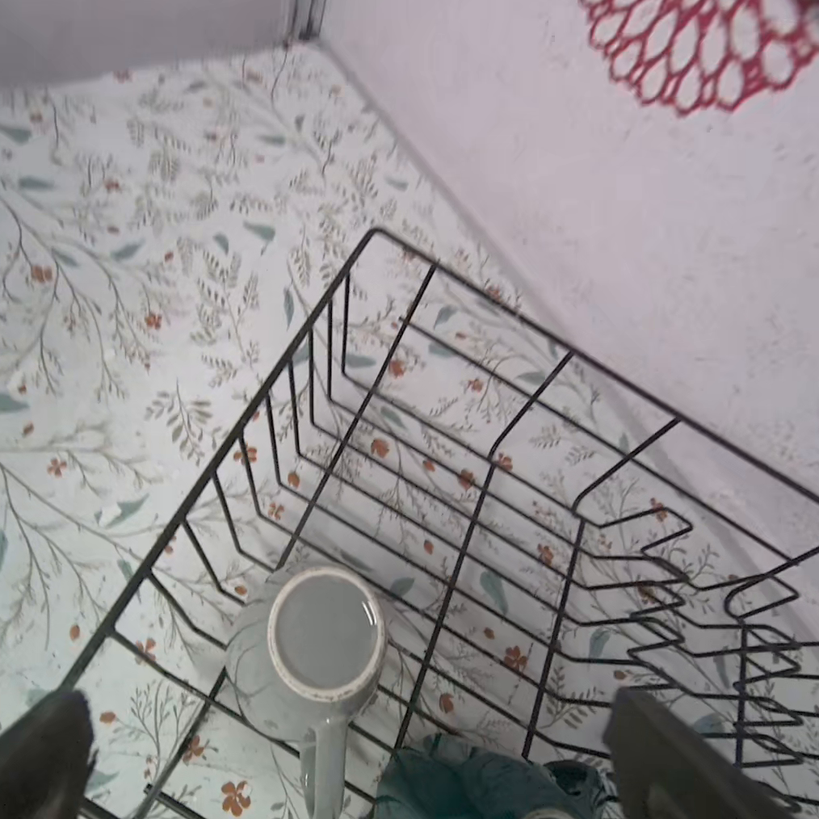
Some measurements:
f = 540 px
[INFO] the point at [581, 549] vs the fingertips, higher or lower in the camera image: higher
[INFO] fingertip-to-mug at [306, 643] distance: 0.147m
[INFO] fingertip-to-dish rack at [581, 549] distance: 0.391m
